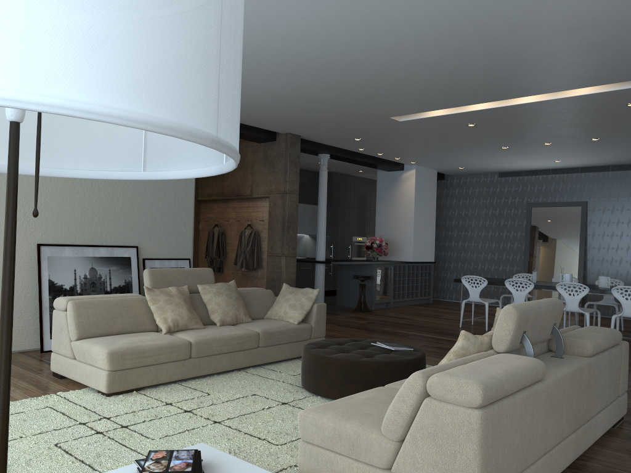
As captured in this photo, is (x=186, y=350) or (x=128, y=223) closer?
(x=186, y=350)

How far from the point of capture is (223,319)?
543 cm

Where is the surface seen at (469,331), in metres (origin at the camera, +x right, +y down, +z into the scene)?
(2.34, 1.43, 8.28)

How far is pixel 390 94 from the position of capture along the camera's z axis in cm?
633

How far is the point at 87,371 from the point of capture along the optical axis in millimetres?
4313

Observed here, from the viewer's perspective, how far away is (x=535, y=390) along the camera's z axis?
2619 millimetres

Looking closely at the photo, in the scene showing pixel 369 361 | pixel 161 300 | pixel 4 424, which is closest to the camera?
pixel 4 424

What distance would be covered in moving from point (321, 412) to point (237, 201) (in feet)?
23.6

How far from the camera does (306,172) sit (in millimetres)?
13004

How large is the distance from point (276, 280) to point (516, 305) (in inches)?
240

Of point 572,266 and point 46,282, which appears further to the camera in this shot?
point 572,266

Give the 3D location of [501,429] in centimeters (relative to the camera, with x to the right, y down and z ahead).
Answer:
(79, 82, 231)

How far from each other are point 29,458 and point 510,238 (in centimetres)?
1089

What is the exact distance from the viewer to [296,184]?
8.84 meters

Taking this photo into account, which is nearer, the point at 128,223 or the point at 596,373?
the point at 596,373

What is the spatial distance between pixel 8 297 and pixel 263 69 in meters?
5.07

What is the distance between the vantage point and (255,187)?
919 centimetres

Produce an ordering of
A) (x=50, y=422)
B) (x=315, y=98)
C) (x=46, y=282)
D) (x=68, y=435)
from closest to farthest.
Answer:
(x=68, y=435) < (x=50, y=422) < (x=46, y=282) < (x=315, y=98)

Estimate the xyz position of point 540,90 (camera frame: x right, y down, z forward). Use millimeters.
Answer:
(2455, -1595, 5956)

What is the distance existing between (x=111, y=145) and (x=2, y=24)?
67 centimetres

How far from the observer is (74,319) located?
4.51 meters

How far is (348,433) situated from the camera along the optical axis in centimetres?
259

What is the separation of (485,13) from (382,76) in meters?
1.68
